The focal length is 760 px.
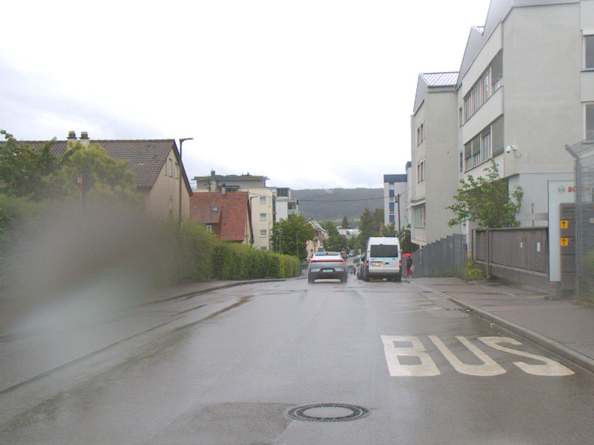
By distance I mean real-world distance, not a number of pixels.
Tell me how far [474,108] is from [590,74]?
650 inches

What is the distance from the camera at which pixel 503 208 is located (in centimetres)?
3810

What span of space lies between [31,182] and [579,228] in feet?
59.7

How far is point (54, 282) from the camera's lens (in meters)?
19.9

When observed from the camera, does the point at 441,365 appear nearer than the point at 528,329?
Yes

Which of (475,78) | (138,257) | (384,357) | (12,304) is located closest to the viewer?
(384,357)

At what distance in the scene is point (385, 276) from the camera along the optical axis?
40596 millimetres

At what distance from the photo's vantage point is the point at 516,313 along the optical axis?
15.7 meters

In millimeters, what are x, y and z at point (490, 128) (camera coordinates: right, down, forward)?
(11570, -5392, 44736)

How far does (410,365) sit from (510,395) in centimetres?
228

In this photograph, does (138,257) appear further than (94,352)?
Yes

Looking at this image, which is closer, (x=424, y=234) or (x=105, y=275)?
(x=105, y=275)

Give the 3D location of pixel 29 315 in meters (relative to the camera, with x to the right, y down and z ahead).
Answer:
(-5.84, 1.95, 17.24)

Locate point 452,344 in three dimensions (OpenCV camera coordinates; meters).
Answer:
(2.41, 1.80, 11.60)

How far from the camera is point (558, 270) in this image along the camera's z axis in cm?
2046

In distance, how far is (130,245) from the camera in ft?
85.8

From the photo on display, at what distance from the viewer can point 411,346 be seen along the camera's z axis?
1131cm

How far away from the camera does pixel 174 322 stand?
16.2m

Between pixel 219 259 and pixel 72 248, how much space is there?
81.8 feet

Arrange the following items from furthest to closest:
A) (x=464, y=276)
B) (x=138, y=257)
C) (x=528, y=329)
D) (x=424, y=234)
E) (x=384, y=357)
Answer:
(x=424, y=234), (x=464, y=276), (x=138, y=257), (x=528, y=329), (x=384, y=357)

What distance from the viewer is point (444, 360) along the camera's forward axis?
32.4 feet

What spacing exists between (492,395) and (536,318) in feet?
24.2

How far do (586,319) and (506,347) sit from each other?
3297mm
